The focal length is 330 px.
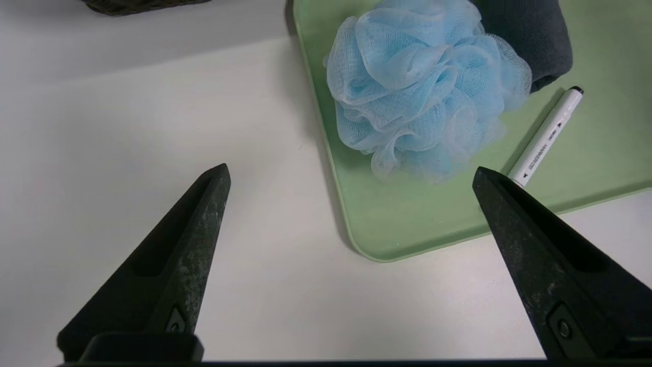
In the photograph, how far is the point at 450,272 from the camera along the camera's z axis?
0.31m

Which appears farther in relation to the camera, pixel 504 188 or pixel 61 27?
pixel 61 27

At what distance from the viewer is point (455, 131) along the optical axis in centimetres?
21.5

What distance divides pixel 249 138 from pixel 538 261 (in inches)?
10.05

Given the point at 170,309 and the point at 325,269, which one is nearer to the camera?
the point at 170,309

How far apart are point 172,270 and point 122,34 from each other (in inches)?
12.14

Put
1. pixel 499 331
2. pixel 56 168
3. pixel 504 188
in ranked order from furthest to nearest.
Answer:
pixel 499 331, pixel 56 168, pixel 504 188

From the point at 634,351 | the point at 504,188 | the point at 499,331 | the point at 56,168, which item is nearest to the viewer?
the point at 634,351

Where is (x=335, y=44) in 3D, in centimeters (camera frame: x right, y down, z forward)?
(0.7, -9.9, 22.9)

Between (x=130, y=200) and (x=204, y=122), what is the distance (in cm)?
9.3

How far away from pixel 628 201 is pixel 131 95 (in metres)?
0.49

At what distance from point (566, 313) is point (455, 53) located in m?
0.18

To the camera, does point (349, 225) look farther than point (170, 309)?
Yes

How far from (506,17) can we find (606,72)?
140 mm

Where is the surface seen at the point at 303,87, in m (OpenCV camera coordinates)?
(-0.020, -0.091, 0.307)

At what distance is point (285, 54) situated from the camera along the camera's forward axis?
30.7 centimetres

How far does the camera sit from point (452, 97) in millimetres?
211

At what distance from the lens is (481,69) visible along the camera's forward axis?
0.22m

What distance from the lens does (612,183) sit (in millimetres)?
327

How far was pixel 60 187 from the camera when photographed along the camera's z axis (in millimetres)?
282

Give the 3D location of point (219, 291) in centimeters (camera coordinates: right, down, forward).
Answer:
(-9.3, 9.3, 28.8)

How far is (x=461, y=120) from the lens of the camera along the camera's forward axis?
214mm

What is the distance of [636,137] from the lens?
1.091 ft
